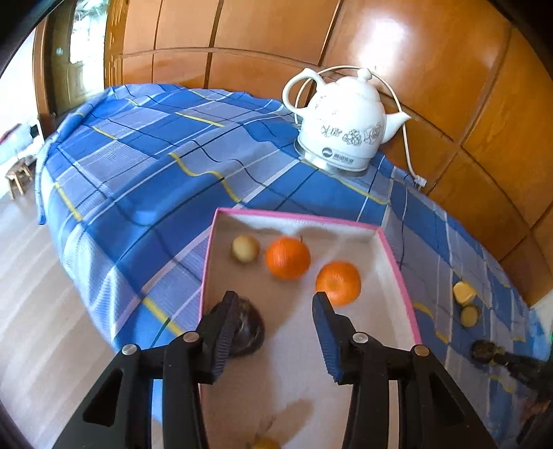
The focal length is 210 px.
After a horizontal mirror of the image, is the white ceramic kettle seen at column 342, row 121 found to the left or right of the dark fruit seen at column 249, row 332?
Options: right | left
left

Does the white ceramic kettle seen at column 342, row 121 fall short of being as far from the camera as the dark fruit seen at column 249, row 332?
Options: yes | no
no

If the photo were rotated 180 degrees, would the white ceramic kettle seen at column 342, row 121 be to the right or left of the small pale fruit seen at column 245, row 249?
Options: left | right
left

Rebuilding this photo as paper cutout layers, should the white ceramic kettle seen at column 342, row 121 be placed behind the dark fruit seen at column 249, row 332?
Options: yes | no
yes

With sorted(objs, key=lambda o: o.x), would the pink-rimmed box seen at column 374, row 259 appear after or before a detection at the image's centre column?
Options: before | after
after

